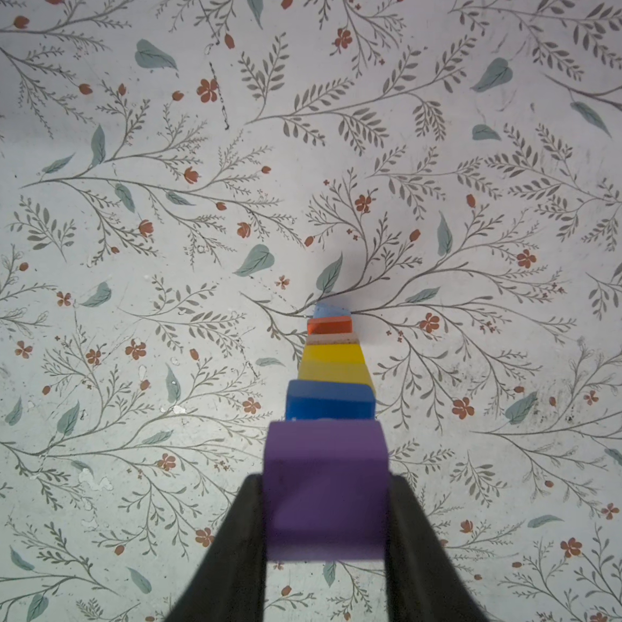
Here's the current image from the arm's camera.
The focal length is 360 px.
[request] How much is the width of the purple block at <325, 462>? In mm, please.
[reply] about 30 millimetres
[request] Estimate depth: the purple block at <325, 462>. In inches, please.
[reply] about 3.4 inches
